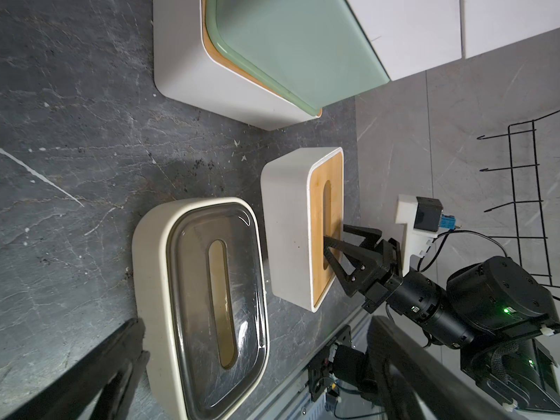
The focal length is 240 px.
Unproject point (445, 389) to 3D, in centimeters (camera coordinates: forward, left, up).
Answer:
(6.9, -4.4, -4.5)

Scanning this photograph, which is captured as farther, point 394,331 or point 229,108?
point 229,108

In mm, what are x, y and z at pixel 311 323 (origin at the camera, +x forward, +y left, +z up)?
(501, -62, -218)

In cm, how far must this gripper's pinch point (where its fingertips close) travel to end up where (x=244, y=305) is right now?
16.9

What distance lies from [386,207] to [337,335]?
40.1 centimetres

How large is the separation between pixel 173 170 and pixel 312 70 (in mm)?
179

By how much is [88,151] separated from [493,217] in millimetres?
827

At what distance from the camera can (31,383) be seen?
0.165 m

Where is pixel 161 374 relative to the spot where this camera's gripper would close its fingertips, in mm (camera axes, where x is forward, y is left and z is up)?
(102, 94, -86)

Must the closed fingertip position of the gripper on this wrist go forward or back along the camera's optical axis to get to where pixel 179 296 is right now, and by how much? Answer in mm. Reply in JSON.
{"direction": "forward", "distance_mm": 93}

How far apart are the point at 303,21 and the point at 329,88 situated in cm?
10.0

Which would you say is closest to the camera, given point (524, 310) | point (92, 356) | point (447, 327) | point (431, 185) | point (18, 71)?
point (92, 356)

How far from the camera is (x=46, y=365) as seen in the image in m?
0.172

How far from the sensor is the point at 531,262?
0.600 metres

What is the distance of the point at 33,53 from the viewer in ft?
0.537

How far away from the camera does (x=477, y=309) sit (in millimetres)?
284

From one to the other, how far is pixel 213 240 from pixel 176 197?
0.080 metres

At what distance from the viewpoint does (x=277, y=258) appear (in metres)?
0.304

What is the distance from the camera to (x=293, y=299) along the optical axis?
31.7 cm

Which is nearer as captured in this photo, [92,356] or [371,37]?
[92,356]

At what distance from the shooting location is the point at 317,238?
0.306 metres

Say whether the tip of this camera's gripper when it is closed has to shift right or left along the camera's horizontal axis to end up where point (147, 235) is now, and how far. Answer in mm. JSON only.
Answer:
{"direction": "left", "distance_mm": 104}

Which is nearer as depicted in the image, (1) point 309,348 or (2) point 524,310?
(2) point 524,310

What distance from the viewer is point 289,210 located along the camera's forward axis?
0.879 ft

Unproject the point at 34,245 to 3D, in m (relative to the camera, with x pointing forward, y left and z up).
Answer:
(0.166, 0.190, -0.026)

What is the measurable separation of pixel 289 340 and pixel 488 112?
2.301 ft

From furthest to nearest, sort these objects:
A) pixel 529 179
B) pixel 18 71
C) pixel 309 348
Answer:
pixel 529 179, pixel 309 348, pixel 18 71
